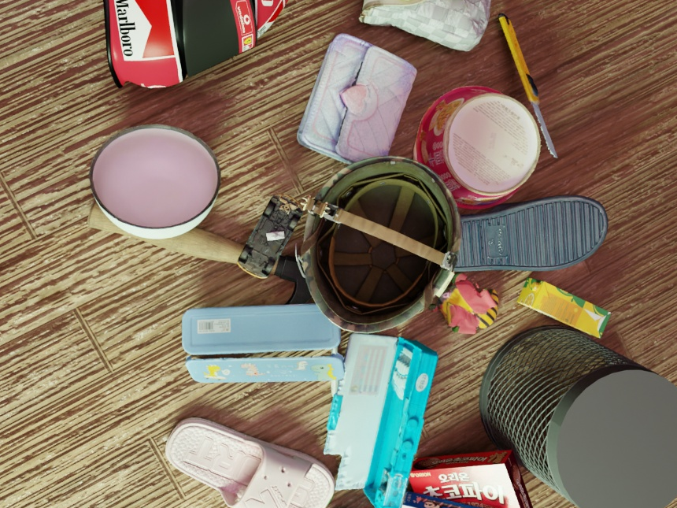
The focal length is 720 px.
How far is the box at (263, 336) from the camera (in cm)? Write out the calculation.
Edges: (181, 343), (341, 340)
Real size ≈ 20.8 cm
Size in pixels = √((341 - 181)² + (343 - 340)²) = 160 px
Depth = focal length × real size / size in pixels = 720 × 20.8 / 160 = 93.6 cm
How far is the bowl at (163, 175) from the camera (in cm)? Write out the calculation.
Edges: (90, 182), (220, 182)
Real size ≈ 16.3 cm
Size in pixels = 220 - 90 = 130 px
Depth = focal length × real size / size in pixels = 720 × 16.3 / 130 = 90.3 cm
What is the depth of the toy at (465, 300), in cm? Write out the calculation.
Edges: (442, 295), (493, 322)
Real size ≈ 8.2 cm
Size in pixels = √((493 - 442)² + (322 - 295)²) = 58 px
Depth = focal length × real size / size in pixels = 720 × 8.2 / 58 = 101.8 cm
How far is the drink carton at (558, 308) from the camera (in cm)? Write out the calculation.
Edges: (522, 288), (606, 325)
Real size ≈ 13.4 cm
Size in pixels = √((606 - 522)² + (325 - 288)²) = 92 px
Depth = focal length × real size / size in pixels = 720 × 13.4 / 92 = 104.9 cm
